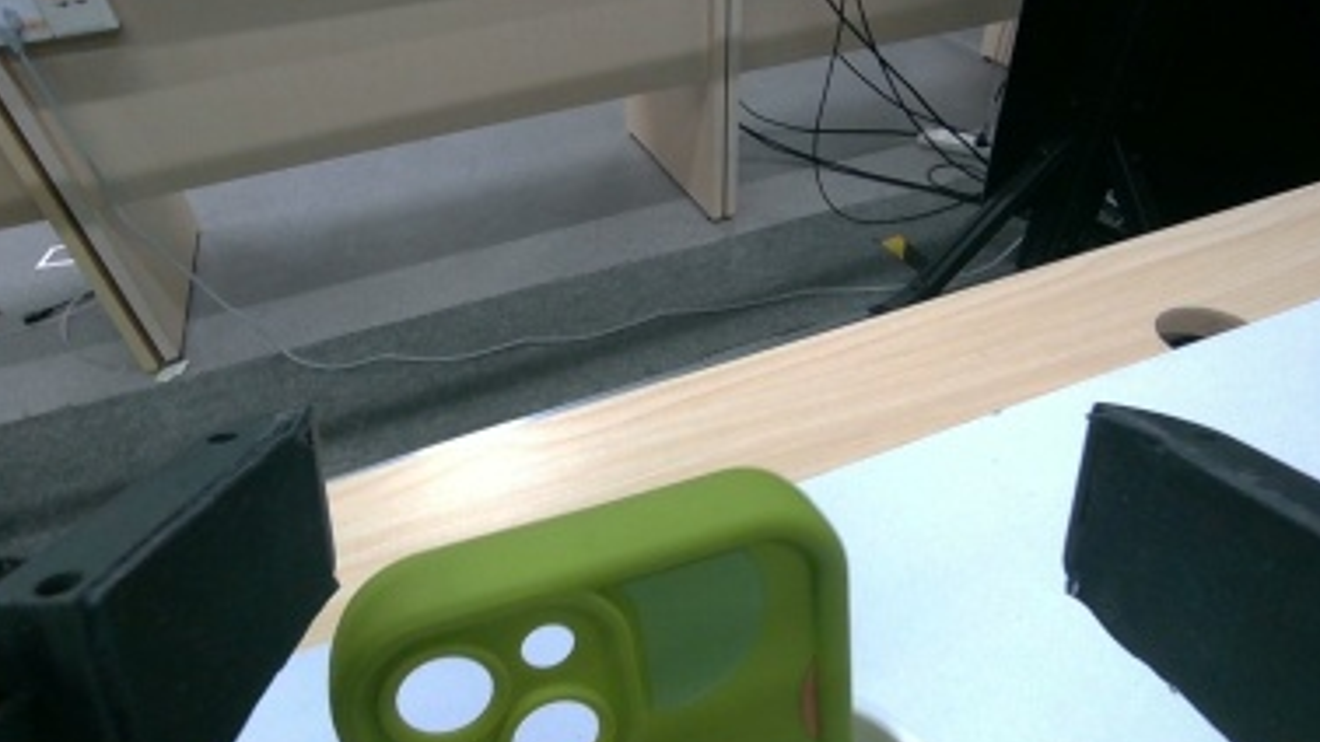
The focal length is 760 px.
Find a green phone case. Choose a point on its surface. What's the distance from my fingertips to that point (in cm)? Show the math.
Where the fingertips would meet: pixel (700, 426), depth: about 11.4 cm
Green phone case: pixel (631, 652), depth: about 10.8 cm
Ahead = object depth - fingertip depth = 10.8 - 11.4 = -0.6 cm
Right of the fingertips: about -1.0 cm
Down from the fingertips: about 3.2 cm
Straight-line distance = sqrt(ahead^2 + right^2 + down^2) = sqrt((-0.6)^2 + (-1.0)^2 + 3.2^2) = 3.4 cm
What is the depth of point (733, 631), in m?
0.114
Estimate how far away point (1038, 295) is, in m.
0.417
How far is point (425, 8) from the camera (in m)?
1.312
